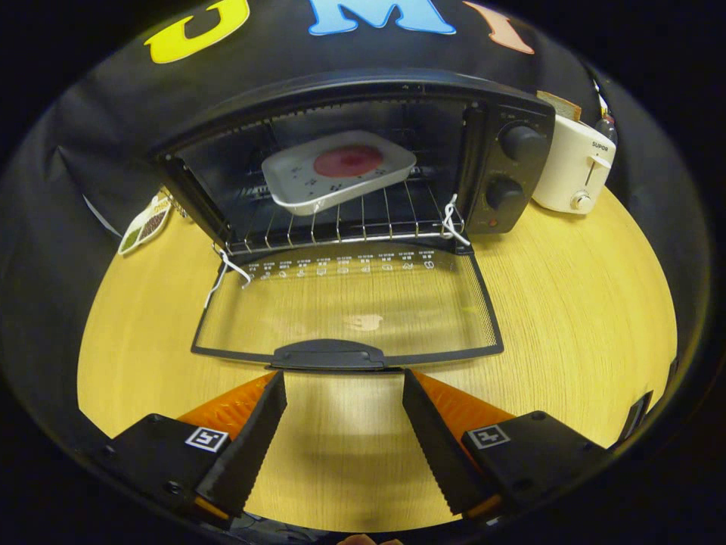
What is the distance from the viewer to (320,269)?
24.0 cm

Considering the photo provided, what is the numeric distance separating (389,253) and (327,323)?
10.2 centimetres

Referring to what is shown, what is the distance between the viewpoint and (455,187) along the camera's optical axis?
193 mm

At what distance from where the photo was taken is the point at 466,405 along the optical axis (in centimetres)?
9.4

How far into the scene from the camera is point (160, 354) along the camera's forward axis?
0.619ft

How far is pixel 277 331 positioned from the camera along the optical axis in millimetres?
203

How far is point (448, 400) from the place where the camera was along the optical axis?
103mm

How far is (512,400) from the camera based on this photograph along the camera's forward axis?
0.140 metres

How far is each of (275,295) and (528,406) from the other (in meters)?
0.262

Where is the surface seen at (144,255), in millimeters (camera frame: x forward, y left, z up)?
(301, 388, 38)

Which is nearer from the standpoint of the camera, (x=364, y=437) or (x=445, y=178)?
(x=364, y=437)

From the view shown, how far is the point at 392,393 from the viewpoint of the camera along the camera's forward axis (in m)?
0.167

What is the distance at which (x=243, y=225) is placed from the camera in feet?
0.790

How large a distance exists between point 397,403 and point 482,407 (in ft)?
0.290

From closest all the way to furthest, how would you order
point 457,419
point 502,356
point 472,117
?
point 457,419, point 472,117, point 502,356

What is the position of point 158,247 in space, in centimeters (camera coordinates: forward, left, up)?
(30.8, 35.3, 5.3)

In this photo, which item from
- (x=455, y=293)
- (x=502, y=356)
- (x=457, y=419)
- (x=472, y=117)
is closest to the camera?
(x=457, y=419)

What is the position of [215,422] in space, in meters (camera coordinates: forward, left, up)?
(0.071, 0.063, -0.075)

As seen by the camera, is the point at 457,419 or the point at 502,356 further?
the point at 502,356

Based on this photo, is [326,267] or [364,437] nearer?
[364,437]

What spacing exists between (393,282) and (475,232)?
0.349ft

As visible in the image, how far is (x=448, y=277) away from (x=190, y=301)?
11.16 inches

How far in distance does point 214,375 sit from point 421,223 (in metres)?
0.255
